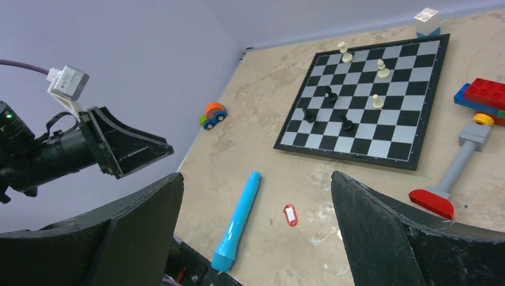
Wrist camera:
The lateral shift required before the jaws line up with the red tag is 7.3 cm to the right.
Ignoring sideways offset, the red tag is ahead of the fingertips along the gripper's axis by 19.5 cm.
